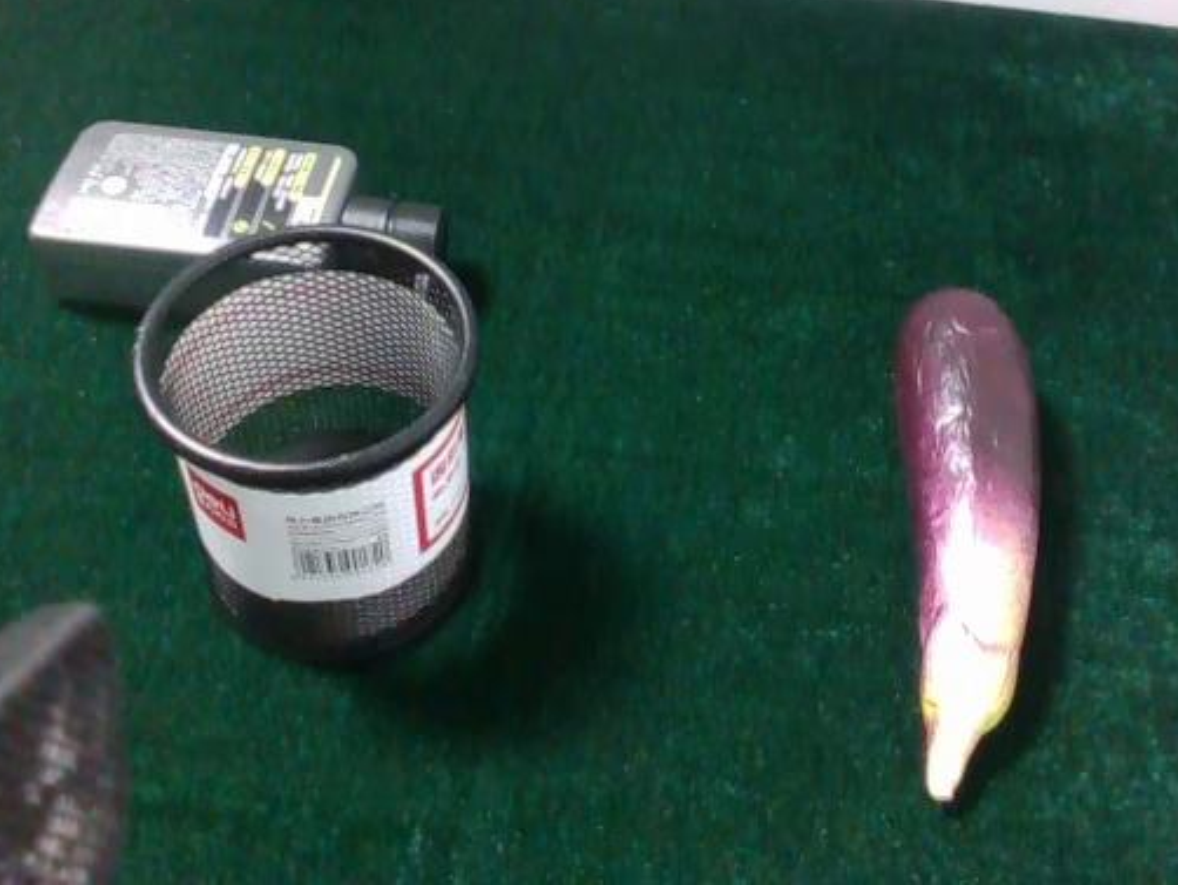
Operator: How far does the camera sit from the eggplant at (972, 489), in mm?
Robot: 430 millimetres
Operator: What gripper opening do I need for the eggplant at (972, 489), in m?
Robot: 0.036 metres
